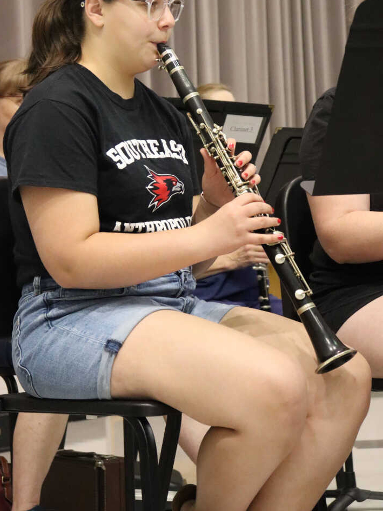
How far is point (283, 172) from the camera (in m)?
8.79
